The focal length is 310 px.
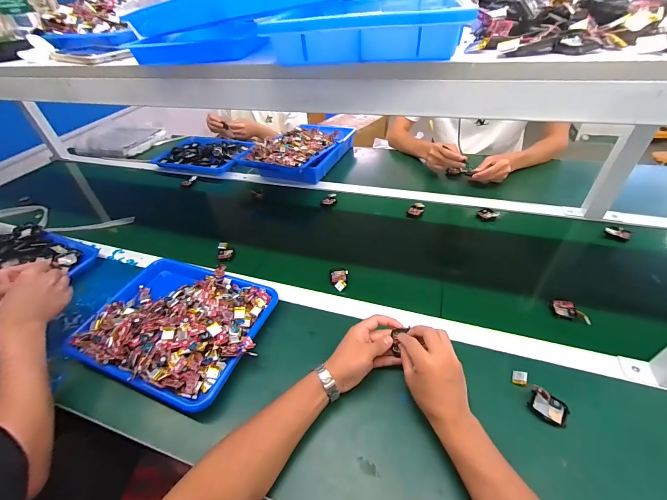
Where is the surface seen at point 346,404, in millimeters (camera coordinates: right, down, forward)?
(20, 231, 458)

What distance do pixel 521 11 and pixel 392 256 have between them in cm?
58.8

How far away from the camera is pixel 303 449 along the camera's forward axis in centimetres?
41.6

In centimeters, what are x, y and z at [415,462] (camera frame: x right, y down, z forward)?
(10.8, 28.0, 40.4)

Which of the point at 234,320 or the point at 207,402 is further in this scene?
the point at 234,320

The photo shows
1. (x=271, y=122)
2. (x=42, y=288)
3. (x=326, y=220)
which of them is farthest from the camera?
(x=271, y=122)

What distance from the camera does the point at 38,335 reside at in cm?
49.2

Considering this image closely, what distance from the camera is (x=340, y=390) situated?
1.481 feet

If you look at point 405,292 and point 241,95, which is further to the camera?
point 405,292

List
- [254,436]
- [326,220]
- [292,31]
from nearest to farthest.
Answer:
[292,31]
[254,436]
[326,220]

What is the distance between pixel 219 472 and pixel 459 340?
1.316ft

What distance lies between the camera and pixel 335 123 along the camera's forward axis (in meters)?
2.57

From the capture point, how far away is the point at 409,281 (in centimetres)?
63.2

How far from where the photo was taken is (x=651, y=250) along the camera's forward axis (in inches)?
24.87

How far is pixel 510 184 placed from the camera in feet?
2.93

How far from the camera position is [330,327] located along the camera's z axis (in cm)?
58.7

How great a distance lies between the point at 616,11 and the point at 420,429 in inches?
20.92

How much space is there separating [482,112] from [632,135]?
1.677 ft

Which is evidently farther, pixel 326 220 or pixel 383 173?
pixel 383 173

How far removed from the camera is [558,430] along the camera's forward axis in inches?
16.30

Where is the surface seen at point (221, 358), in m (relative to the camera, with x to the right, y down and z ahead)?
(-0.186, 0.180, 0.508)

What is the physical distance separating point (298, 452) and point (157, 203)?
173.4 cm

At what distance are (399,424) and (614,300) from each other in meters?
0.50
